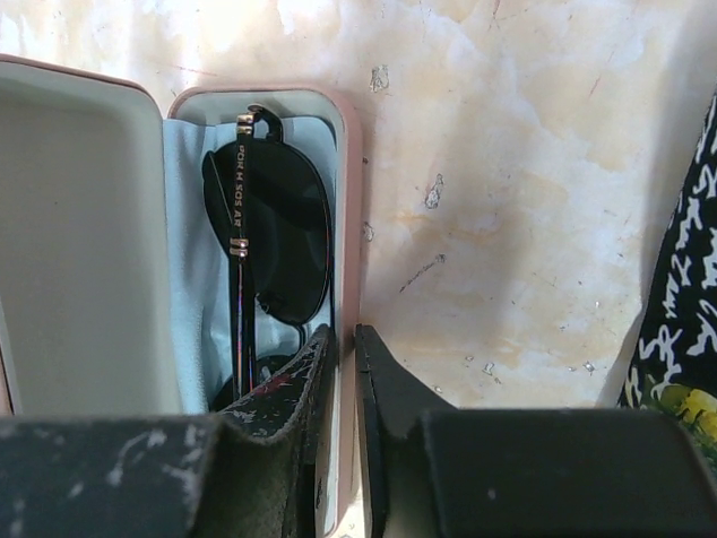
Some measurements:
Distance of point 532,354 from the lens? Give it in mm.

134 mm.

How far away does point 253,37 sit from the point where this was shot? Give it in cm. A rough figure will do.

15 cm.

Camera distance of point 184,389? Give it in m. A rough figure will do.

0.16 m.

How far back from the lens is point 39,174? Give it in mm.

106 mm.

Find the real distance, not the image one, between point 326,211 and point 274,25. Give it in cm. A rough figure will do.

6 cm.

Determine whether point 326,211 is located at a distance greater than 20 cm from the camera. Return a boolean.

False

